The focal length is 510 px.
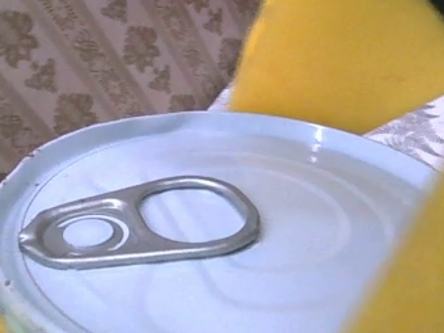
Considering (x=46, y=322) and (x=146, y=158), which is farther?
(x=146, y=158)

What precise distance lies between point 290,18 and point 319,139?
0.111ft

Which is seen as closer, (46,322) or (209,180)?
(46,322)

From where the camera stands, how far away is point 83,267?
6.3 cm

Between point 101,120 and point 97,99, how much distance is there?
3.1cm

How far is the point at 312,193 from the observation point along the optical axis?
3.14 inches

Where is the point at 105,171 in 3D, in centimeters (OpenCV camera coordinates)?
(-1.9, 0.1, 8.2)

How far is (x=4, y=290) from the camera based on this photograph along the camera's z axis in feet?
0.18

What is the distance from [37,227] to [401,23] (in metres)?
0.09

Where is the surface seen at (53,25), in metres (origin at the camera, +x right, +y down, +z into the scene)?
(-0.210, -0.175, 0.627)

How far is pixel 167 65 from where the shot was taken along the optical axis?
2.553 feet

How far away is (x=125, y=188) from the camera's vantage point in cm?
7.7

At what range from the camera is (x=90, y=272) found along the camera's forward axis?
63mm

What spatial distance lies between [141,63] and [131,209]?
0.69 m

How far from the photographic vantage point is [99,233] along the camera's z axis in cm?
6.8

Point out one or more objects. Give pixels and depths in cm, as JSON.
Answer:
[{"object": "pale-blue-labelled can", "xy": [196, 250], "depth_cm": 6.6}]

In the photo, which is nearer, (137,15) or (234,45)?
(137,15)

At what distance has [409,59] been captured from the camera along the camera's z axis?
116mm
